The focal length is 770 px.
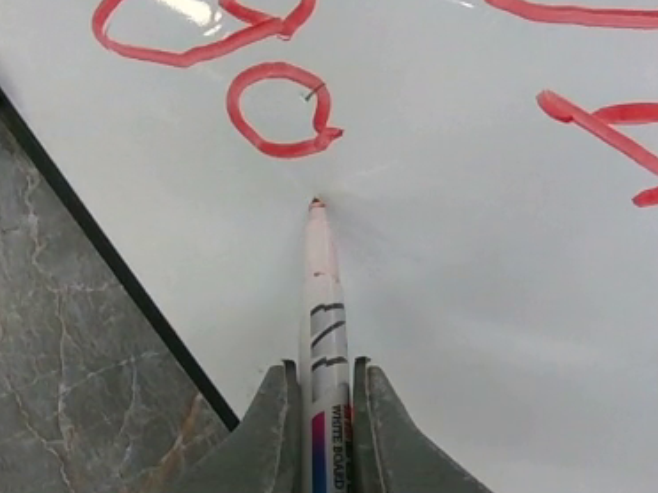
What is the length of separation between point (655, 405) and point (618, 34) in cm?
9.6

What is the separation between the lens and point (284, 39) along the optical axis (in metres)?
0.179

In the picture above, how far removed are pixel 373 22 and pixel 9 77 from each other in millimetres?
102

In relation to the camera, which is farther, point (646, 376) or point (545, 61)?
point (646, 376)

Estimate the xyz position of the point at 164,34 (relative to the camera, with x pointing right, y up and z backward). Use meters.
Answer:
(-0.039, 0.050, -0.187)

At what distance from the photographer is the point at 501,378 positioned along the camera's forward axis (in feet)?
0.673

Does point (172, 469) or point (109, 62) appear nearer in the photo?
point (109, 62)

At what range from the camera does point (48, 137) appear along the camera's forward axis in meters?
0.213

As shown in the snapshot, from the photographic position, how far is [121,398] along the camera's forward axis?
0.254 m

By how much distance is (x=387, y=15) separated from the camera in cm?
16.9

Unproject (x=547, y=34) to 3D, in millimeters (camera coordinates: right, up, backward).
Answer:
(45, 44, -160)

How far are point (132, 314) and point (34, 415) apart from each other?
0.045 metres

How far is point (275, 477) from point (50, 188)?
180 millimetres

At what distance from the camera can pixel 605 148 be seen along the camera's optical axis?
0.168 m

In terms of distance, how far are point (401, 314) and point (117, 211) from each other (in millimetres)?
85

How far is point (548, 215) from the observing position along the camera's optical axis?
0.588ft

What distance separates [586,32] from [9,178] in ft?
0.557

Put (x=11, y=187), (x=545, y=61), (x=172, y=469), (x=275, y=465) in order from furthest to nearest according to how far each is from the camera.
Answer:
(x=172, y=469) > (x=11, y=187) > (x=545, y=61) > (x=275, y=465)

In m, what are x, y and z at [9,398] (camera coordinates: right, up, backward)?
(-0.102, -0.049, -0.243)

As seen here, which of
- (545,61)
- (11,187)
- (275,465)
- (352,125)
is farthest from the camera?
(11,187)

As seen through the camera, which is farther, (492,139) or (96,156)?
(96,156)

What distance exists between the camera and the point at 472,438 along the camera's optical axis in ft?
0.716

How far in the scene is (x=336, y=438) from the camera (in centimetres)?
9.9
